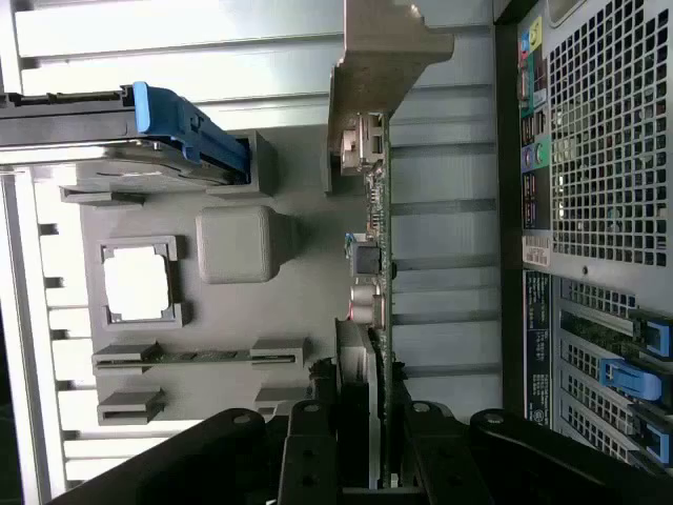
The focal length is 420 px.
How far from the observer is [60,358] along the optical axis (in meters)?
0.32

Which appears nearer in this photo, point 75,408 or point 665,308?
point 665,308

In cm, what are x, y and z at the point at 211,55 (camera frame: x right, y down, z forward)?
(-8.2, -13.4, 27.2)

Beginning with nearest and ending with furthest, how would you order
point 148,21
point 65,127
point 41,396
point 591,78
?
point 65,127 → point 591,78 → point 148,21 → point 41,396

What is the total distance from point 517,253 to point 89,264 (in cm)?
29.4

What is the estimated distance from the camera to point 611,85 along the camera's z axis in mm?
177

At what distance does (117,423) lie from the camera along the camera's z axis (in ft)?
0.93

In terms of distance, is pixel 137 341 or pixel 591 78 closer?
pixel 591 78

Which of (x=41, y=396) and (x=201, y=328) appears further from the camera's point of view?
(x=41, y=396)

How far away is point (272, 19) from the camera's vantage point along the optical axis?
26.6cm

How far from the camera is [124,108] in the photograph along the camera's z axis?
0.447ft

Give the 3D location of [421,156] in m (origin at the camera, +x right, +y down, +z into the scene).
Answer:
(0.058, -0.068, 0.279)

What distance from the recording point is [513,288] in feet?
0.92

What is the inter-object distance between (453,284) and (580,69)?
151 millimetres

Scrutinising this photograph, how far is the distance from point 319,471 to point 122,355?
0.826 ft

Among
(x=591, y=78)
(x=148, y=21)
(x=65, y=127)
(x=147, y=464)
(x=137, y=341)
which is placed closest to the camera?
(x=147, y=464)

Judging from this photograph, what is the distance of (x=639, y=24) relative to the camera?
159mm

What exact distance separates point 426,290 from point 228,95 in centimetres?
19.2

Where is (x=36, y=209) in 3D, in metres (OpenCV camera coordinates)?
(-0.217, -0.035, 0.298)

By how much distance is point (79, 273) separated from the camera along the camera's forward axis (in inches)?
12.04

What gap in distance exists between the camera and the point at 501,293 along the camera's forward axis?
0.28 metres

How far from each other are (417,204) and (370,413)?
193 millimetres

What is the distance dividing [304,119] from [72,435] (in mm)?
313
